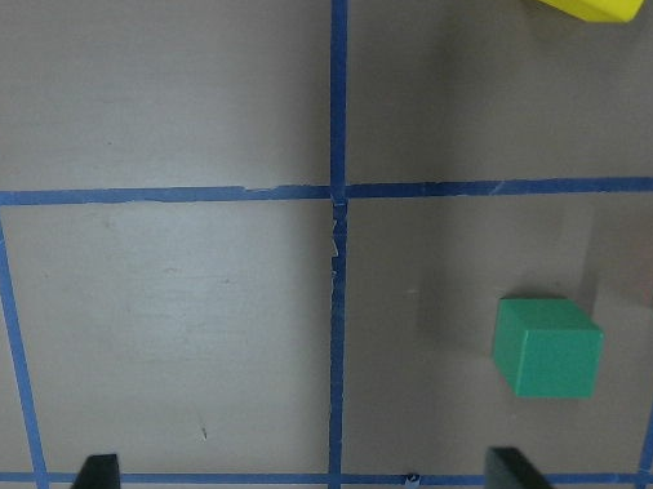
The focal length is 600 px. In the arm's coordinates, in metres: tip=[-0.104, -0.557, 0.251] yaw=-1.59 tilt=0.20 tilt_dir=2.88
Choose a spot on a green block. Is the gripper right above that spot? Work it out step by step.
Green block: at (547, 343)
Going straight down, the gripper lands at: (289, 218)
Error right in the image ≈ 0.162 m
Error up in the image ≈ -0.072 m
Image right, in the arm's axes = (cos(yaw), sin(yaw)) = (cos(-1.59), sin(-1.59)) = (-0.019, -1.000)
Image up, in the arm's axes = (-sin(yaw), cos(yaw)) = (1.000, -0.019)
Move = error right · image right + error up · image up = 0.162 · (-0.019, -1.000) + (-0.072) · (1.000, -0.019) = (-0.075, -0.161) m
Goal = tip + move = (-0.104, -0.557) + (-0.075, -0.161) = (-0.179, -0.718) m
Distance to move = √((-0.075)² + (-0.161)²) = 0.178 m
Lined up (within 0.02 m)? 0.178 ≥ 0.02, so no
